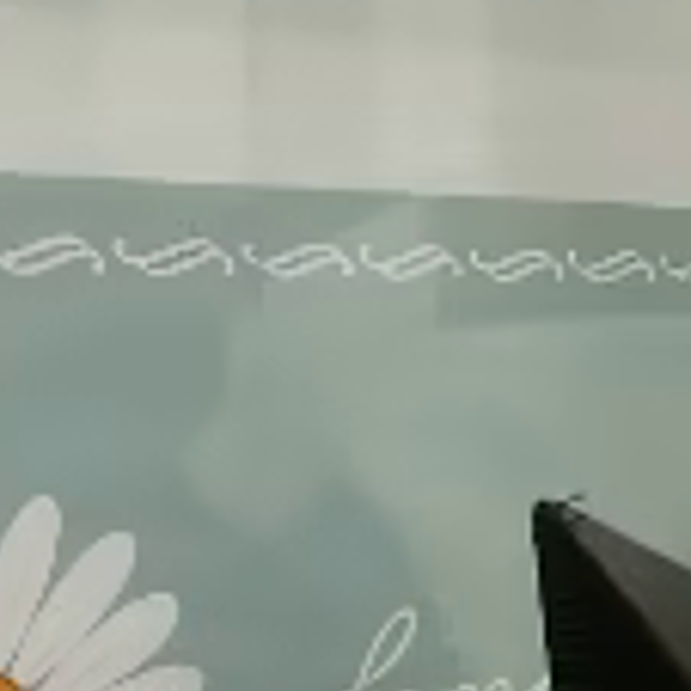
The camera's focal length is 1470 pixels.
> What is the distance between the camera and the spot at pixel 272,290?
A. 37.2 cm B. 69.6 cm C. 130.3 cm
A
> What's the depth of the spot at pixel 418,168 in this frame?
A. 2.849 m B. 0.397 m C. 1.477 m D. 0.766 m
B
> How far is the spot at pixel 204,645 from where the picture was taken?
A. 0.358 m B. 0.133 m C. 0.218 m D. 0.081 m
A
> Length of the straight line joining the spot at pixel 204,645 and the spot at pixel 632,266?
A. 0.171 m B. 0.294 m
A
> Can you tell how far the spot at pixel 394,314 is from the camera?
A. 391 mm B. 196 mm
A
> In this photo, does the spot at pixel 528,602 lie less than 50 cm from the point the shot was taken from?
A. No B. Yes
B
